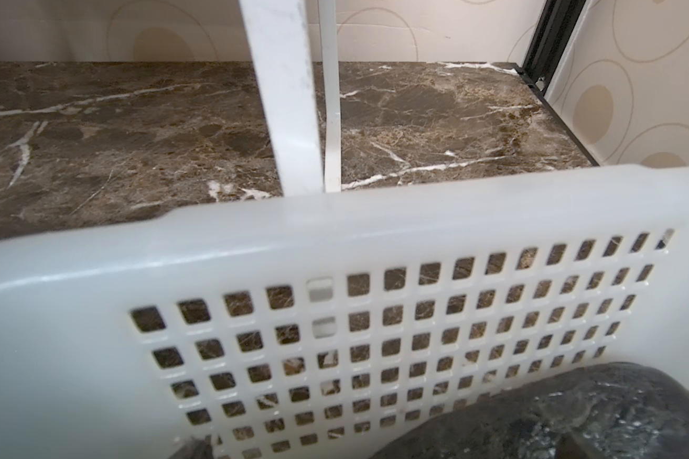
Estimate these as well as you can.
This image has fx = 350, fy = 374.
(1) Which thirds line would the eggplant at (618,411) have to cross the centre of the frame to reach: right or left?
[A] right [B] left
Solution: [B]
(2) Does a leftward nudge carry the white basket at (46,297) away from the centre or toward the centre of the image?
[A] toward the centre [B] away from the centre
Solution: [B]
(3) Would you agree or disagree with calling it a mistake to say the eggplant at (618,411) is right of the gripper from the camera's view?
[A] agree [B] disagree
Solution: [B]
